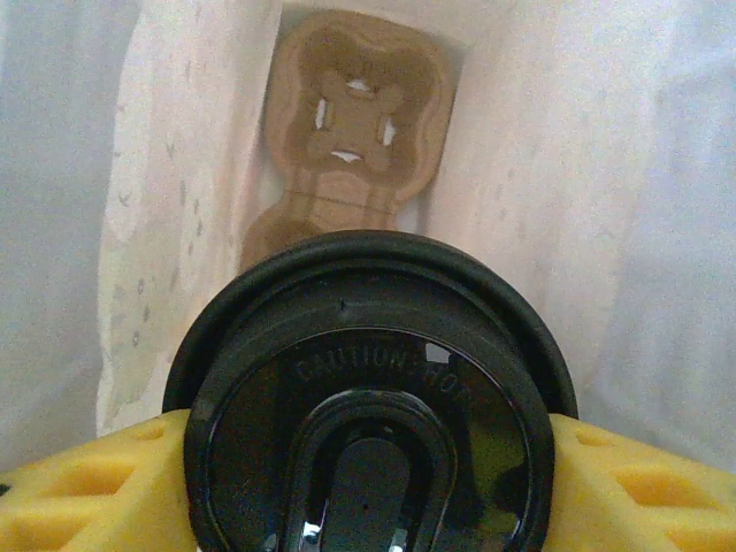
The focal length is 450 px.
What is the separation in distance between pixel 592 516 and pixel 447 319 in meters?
0.038

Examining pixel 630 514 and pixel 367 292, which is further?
pixel 367 292

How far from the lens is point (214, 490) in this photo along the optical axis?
78 mm

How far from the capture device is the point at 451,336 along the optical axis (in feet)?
0.246

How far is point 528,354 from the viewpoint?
0.095m

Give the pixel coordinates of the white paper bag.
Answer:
[185,173]

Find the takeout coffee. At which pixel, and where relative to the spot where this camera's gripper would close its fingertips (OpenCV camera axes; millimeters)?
(368, 403), offset (-1, -13, -19)

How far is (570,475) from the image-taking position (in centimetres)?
7.6

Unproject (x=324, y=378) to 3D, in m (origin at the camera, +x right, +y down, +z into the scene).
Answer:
(-0.007, 0.017, 0.076)

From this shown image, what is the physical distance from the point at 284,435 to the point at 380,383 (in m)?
0.019

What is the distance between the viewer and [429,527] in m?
0.080

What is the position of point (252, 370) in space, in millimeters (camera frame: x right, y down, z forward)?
(-19, 16, 75)

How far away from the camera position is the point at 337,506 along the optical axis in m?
0.078

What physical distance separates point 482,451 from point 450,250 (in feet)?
0.125

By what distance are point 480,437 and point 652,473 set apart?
1.06 inches

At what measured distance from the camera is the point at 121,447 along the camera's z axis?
75 millimetres

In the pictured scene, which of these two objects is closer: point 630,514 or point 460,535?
point 630,514

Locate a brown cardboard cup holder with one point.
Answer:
(351, 128)

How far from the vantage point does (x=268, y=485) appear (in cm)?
7.9
